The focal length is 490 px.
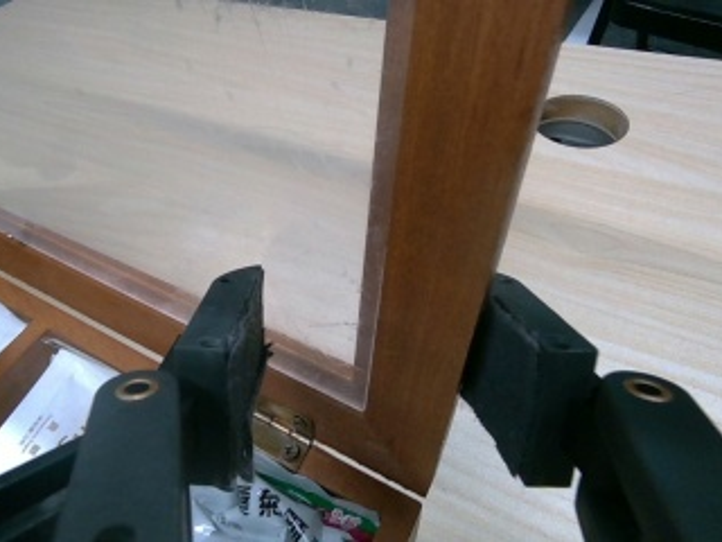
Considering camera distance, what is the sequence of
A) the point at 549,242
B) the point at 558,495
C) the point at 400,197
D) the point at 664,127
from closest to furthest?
the point at 400,197, the point at 558,495, the point at 549,242, the point at 664,127

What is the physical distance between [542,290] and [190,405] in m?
0.177

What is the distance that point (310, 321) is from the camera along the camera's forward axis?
0.099 metres

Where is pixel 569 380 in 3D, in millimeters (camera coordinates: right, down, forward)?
(29, 15, 71)

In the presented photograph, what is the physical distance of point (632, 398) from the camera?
0.221 feet

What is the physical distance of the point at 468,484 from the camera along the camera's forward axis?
0.167m

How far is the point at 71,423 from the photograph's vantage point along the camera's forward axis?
14.1 cm

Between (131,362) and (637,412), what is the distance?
12.2cm

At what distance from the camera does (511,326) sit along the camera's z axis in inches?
3.04

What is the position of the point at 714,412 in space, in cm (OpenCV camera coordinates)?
(12.1, 4.8, 17.9)

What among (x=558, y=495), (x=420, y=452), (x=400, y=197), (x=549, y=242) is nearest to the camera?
(x=400, y=197)

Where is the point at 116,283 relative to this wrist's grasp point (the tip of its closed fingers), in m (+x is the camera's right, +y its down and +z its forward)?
(-0.074, -0.003, 0.032)

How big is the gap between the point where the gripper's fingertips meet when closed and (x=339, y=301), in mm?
21

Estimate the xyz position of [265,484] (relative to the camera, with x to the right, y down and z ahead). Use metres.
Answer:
(-0.024, 0.054, 0.123)

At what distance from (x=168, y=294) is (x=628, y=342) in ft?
0.557

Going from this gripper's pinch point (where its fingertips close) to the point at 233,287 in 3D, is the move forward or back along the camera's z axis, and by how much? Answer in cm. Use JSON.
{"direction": "back", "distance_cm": 2.5}

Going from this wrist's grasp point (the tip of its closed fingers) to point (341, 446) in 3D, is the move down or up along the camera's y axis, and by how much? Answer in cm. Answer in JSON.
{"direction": "down", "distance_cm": 3.7}

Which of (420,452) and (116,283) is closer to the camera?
(420,452)

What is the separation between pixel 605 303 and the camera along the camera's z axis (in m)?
0.208

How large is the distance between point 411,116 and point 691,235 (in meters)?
0.216

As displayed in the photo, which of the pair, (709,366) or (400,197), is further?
(709,366)

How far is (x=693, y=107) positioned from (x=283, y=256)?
28.7 centimetres

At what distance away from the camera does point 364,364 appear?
0.315 ft

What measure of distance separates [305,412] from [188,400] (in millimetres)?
49

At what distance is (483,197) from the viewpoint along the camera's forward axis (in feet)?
0.213

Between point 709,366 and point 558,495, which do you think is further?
point 709,366

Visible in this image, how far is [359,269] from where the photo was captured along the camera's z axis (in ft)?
0.282
